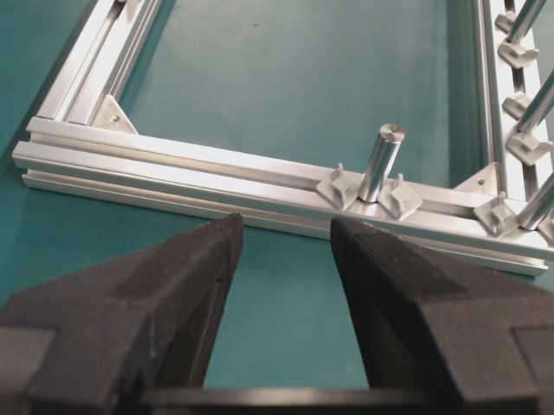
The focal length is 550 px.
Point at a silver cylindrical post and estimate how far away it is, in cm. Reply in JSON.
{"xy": [391, 136], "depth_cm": 26.2}
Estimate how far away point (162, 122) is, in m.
0.36
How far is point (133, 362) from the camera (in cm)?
6.8
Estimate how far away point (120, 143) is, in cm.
31.6
